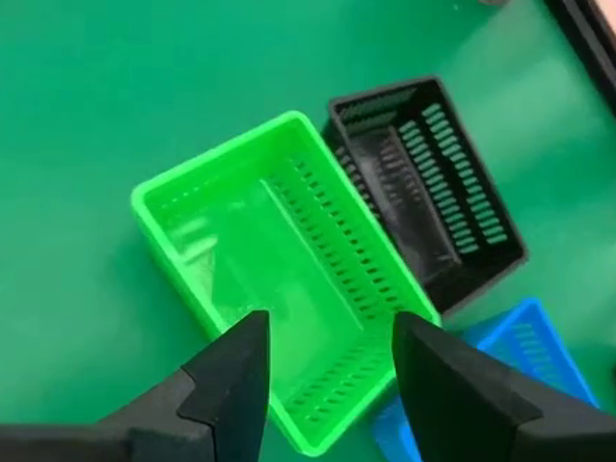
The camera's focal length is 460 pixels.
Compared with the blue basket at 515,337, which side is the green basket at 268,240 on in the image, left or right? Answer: Left
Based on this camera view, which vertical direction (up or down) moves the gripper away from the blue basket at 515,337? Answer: Up
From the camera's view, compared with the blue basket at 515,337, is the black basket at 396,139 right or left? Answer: Left
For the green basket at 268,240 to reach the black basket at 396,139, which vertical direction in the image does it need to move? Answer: Up
